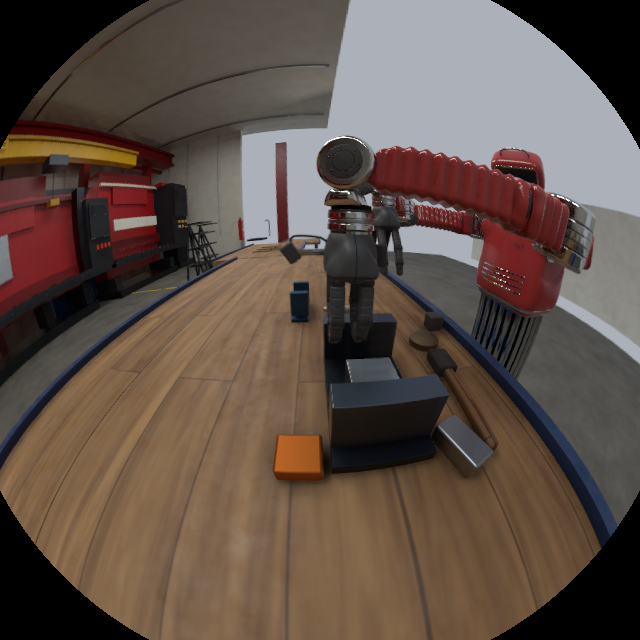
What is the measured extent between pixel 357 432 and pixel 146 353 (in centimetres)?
57.0

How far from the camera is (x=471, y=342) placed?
44.8 cm

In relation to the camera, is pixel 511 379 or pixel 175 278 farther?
pixel 175 278

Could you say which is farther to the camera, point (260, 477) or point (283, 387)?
point (283, 387)

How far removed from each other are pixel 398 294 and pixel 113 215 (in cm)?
738.8

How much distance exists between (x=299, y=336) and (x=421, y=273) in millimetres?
5379

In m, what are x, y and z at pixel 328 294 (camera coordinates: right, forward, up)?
(0.013, 0.333, 0.039)

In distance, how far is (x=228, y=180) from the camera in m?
6.988

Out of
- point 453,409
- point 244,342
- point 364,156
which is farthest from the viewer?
point 244,342

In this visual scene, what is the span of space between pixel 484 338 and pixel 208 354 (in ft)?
2.966

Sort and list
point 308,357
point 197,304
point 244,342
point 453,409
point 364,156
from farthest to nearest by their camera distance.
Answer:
point 197,304 > point 244,342 > point 308,357 > point 453,409 > point 364,156

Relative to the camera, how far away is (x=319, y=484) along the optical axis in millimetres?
213

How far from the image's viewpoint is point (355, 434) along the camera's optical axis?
0.233 meters

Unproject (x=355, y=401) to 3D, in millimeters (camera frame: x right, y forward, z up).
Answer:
(38, 218, -86)

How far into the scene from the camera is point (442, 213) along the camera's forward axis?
2.231 ft

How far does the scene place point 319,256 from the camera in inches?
69.83

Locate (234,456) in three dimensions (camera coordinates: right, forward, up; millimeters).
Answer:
(-117, 244, -188)

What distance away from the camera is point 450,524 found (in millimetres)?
137

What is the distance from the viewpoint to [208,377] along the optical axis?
0.398 m

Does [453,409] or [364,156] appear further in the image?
[453,409]

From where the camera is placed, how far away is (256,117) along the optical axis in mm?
5235

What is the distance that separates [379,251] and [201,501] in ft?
1.297

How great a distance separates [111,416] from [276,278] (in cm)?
96.4
